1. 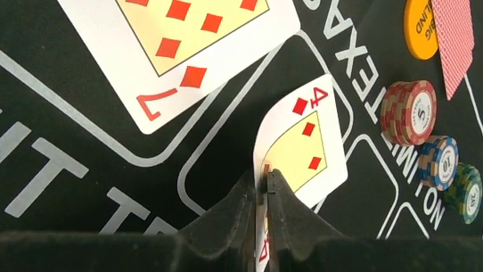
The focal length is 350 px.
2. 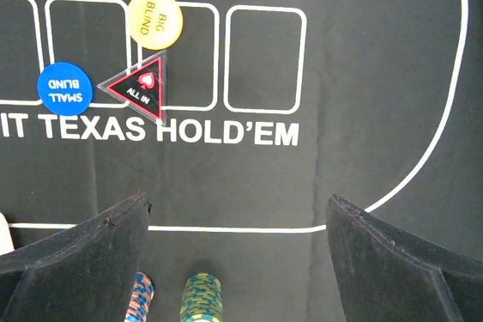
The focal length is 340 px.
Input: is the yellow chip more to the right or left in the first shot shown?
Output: right
